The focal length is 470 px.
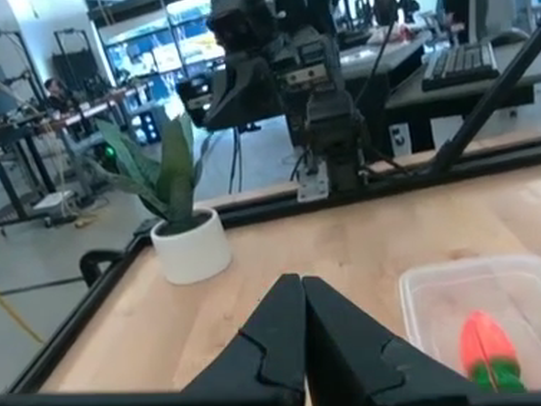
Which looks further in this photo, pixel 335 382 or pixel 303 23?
pixel 303 23

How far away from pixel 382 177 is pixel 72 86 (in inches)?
194.18

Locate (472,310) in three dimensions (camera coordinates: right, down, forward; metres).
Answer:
(0.182, 0.097, 0.417)

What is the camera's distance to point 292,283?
102 mm

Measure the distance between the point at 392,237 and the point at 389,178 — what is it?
0.553 feet

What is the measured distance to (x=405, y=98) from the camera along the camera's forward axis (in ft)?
3.454

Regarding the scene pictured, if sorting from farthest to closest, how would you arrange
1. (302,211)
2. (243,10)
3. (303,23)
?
(302,211)
(303,23)
(243,10)

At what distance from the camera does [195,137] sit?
0.598m

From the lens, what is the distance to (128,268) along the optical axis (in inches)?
28.82

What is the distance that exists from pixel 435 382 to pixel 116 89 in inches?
215.24

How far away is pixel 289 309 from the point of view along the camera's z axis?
3.40 inches

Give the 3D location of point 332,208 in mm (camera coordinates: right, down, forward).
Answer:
(98, 10, 746)

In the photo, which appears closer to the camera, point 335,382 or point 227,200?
point 335,382

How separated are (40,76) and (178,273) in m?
5.234

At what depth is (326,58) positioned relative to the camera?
0.434m

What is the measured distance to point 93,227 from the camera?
4.050 m

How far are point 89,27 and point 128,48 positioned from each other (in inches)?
24.35

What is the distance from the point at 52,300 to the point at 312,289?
10.386 feet

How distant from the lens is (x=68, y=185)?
513.6cm

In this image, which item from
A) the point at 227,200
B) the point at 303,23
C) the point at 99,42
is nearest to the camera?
the point at 303,23

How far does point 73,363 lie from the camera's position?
0.521 meters

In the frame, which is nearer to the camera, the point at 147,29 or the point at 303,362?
the point at 303,362

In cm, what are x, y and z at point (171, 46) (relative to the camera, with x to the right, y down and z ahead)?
(-106.8, -168.3, 503.8)
